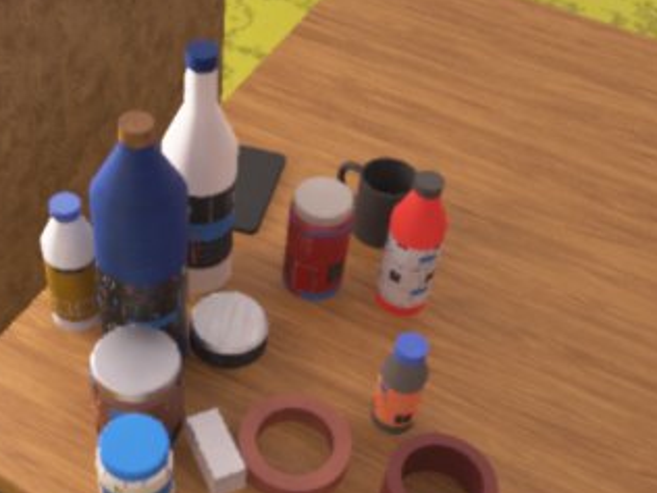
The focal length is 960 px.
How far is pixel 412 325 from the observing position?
108.2 cm

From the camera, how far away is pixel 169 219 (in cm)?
83.0

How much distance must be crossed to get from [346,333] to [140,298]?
266mm

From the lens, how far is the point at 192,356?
1.016 metres

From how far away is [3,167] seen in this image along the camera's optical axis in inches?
54.20

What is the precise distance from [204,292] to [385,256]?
8.13 inches

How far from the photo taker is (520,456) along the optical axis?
0.979 meters

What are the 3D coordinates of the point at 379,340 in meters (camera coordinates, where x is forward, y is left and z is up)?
(1.062, -0.055, -0.102)

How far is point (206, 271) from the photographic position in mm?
1055

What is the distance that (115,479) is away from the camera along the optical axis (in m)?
0.801

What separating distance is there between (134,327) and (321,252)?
228mm

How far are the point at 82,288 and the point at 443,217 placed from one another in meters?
0.380

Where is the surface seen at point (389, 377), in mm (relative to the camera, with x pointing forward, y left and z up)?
(924, -58, -125)

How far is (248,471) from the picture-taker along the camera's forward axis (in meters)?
0.909

